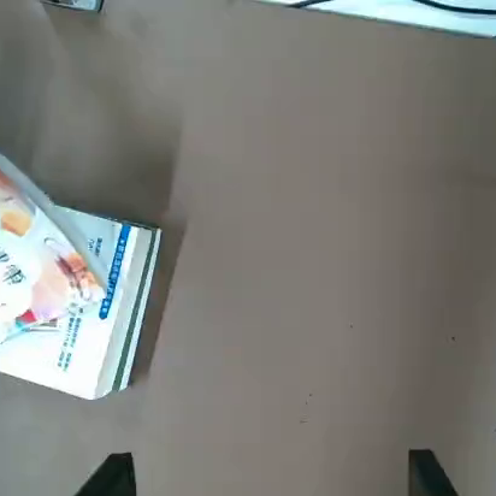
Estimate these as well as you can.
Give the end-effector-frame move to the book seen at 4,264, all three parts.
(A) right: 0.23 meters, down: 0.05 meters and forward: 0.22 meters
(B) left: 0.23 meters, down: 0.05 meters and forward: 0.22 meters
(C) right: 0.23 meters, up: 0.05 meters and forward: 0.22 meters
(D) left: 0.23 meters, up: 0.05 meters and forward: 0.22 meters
D
